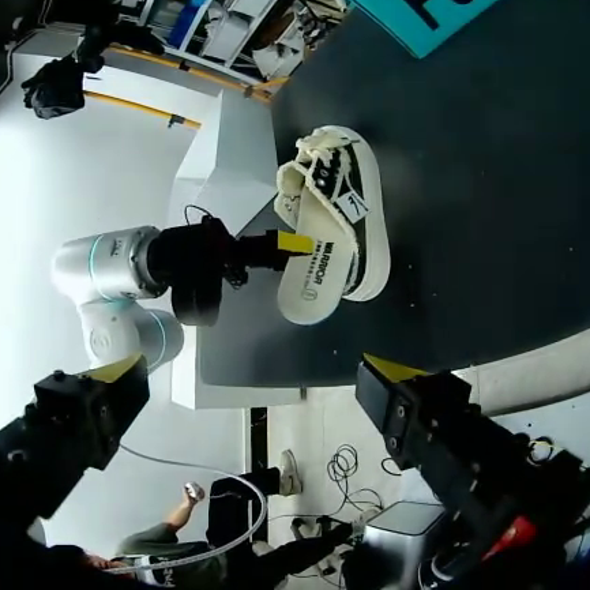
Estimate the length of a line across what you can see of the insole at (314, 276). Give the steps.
Physical span ≈ 12.4 cm
Edges: (303, 325), (330, 212)
Span in pixels = √((330 - 303)² + (325 - 212)²) = 116 px
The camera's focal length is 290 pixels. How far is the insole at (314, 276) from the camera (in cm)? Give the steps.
Depth = focal length · physical span / span in pixels = 290 · 12.4 / 116 = 31.0 cm
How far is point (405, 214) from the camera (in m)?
0.29
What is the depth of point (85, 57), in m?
1.34
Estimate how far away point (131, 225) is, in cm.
160.4
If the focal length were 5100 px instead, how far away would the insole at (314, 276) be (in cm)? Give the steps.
Depth = focal length · physical span / span in pixels = 5100 · 12.4 / 116 = 545.2 cm
